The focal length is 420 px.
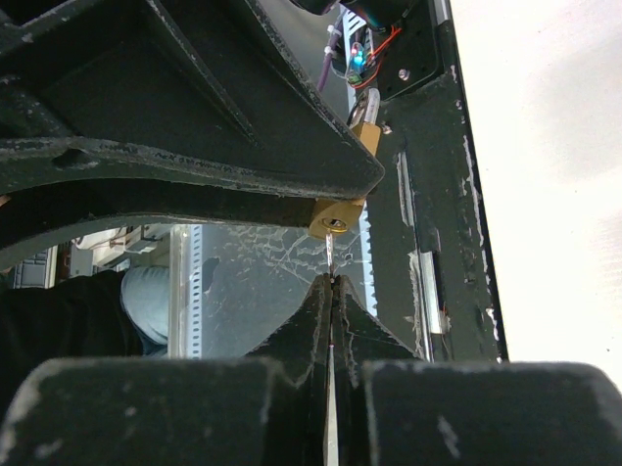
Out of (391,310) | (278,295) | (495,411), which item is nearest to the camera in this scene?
(495,411)

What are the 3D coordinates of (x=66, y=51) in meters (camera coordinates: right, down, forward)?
(-0.056, -0.042, 0.101)

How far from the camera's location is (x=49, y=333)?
2.769ft

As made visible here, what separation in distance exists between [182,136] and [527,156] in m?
0.28

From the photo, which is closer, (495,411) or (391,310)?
(495,411)

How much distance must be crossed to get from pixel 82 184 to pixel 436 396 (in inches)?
5.61

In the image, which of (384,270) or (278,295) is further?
(278,295)

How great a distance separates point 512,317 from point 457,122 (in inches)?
6.64

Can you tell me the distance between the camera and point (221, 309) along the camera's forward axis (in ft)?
2.02

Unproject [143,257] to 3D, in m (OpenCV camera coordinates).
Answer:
(-0.359, 0.054, 0.934)

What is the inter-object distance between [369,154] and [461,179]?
0.25 metres

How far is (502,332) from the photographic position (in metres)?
0.31

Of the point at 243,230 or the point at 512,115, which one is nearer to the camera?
the point at 512,115

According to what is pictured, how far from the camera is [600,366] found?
25.6 centimetres

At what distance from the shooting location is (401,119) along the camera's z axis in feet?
1.32

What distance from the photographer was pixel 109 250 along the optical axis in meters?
0.93

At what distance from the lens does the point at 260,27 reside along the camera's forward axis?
0.382ft

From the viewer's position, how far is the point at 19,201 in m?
0.14

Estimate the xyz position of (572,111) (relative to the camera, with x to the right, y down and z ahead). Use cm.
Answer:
(18.6, -8.7, 28.8)

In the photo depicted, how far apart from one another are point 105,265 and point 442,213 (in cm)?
86.9

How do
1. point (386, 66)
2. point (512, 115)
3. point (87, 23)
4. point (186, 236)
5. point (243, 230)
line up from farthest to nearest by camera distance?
1. point (186, 236)
2. point (243, 230)
3. point (386, 66)
4. point (512, 115)
5. point (87, 23)

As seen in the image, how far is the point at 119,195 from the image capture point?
145 millimetres

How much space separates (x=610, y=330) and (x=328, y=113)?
9.66 inches
